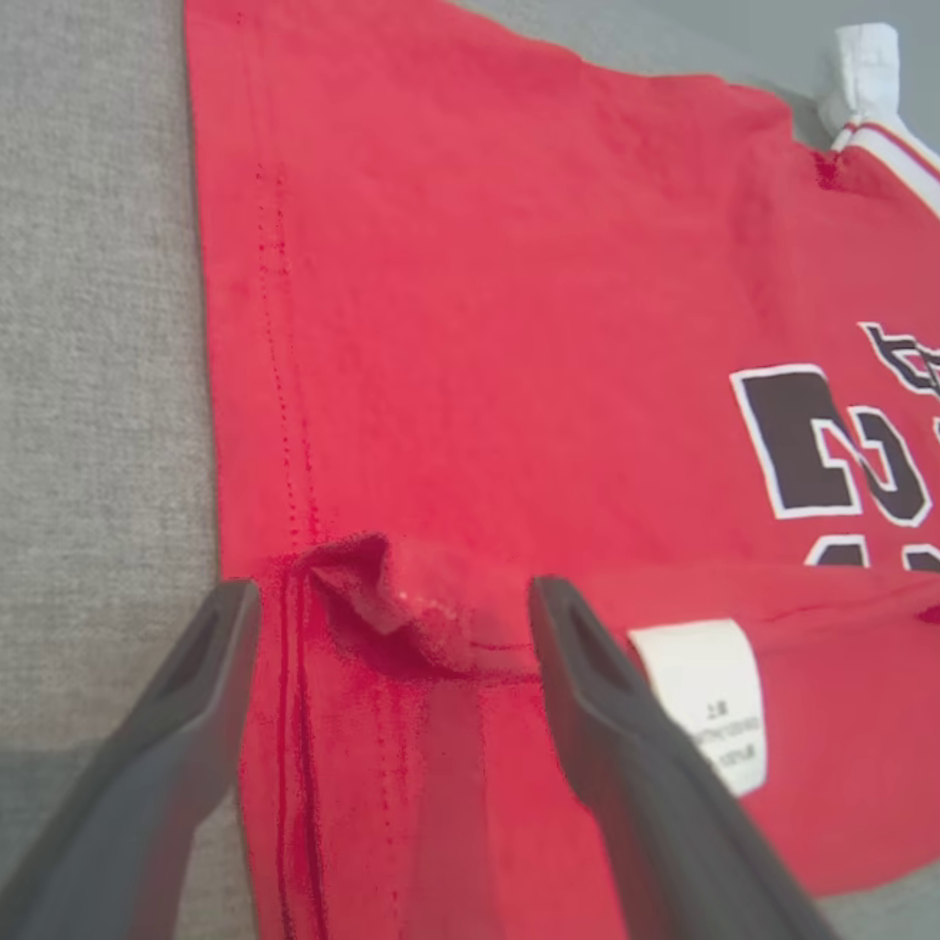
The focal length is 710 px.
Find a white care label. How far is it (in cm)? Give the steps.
Position in the image: (698, 655)
Opposite edges: (682, 624), (755, 788)
Size in the image = sqrt((755 - 682)**2 + (788 - 624)**2) = 180 px
True size ~ 3.1 cm
Depth = focal length * true size / size in the image = 710 * 3.1 / 180 = 12.2 cm
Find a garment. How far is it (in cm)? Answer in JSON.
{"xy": [653, 353], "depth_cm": 17.9}
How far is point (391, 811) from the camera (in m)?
0.112
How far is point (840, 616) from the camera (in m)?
0.156
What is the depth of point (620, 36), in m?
0.255
